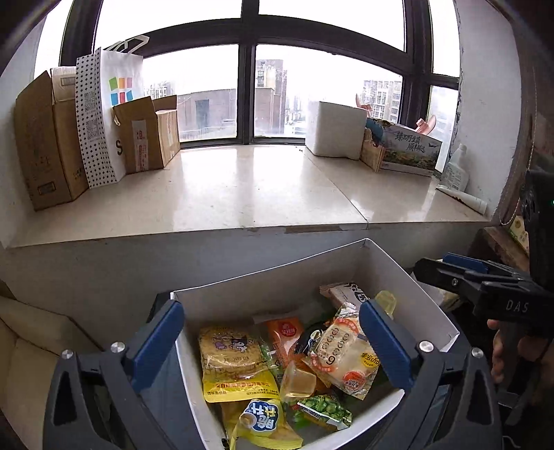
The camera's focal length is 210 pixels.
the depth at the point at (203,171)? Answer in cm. 48.7 cm
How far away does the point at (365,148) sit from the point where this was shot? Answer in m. 0.597 m
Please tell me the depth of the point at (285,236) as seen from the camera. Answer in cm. 32.0 cm
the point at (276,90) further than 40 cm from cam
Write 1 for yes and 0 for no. 1
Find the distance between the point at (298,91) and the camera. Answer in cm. 66.8 cm
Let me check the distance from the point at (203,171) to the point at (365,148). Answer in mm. 497 mm
